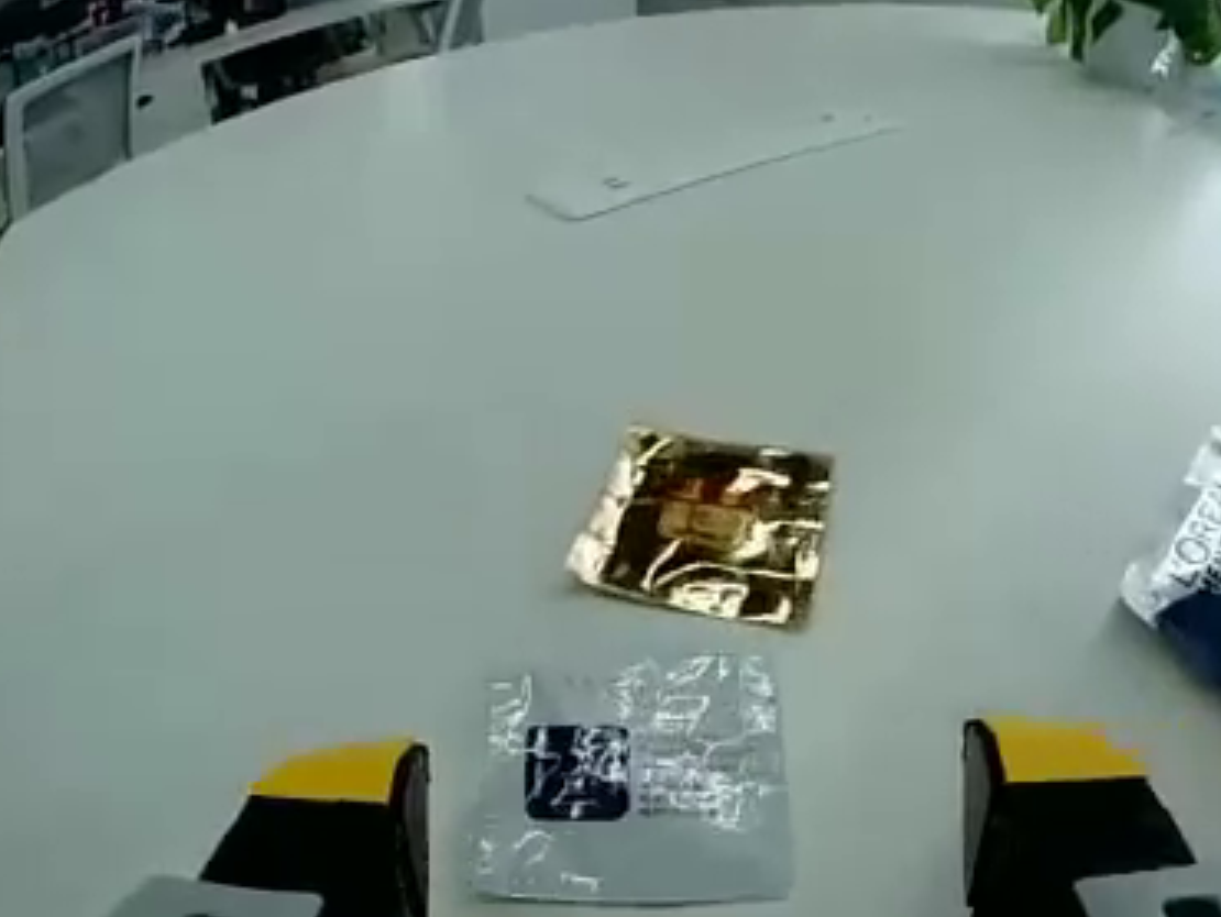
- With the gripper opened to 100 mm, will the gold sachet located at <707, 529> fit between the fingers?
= Yes.
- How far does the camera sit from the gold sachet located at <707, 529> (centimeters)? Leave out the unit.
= 18.8
